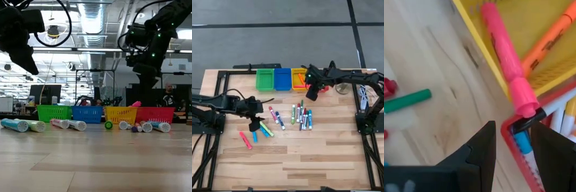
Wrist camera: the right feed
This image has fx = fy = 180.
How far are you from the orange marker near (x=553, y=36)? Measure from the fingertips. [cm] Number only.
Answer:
12.6
